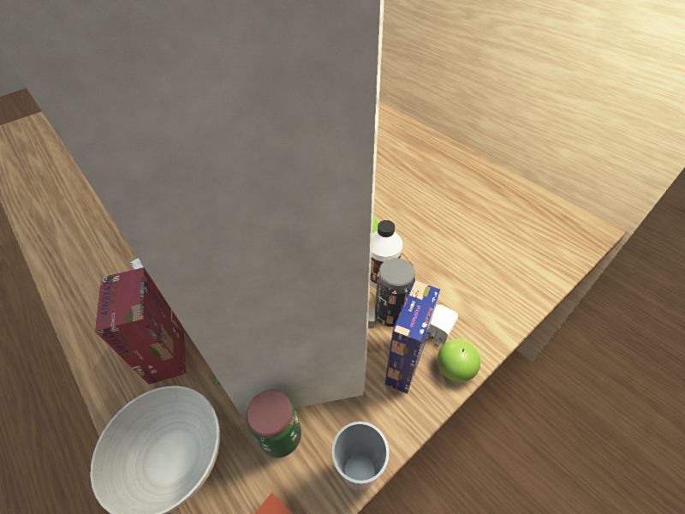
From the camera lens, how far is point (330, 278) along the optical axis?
15.04 inches

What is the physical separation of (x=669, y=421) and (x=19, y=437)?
198.3 centimetres

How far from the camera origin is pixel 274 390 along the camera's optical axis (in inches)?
20.88

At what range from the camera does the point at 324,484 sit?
54.8 cm

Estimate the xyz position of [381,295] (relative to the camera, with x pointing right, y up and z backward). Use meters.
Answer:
(0.064, -0.063, -0.646)

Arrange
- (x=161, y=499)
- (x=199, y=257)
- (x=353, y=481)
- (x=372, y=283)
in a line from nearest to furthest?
(x=199, y=257)
(x=353, y=481)
(x=161, y=499)
(x=372, y=283)

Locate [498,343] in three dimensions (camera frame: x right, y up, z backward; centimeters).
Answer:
(27.3, -15.2, -68.1)

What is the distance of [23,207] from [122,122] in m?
0.96

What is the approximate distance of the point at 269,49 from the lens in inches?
8.48

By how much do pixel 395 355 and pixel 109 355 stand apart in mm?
504

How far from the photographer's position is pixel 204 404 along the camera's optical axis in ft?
1.91

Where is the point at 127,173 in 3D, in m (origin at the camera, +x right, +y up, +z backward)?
(-0.141, 0.055, -0.256)

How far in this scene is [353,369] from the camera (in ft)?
1.80

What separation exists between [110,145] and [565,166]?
0.92 meters

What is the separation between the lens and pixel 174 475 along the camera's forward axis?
0.56 m

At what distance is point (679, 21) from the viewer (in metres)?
0.61

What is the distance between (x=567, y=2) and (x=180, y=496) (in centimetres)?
102.8

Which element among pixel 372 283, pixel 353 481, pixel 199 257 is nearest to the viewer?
pixel 199 257

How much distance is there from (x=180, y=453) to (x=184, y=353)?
0.16 metres

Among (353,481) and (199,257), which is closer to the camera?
(199,257)

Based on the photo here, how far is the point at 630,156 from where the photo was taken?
0.77 meters

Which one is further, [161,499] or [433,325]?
[433,325]
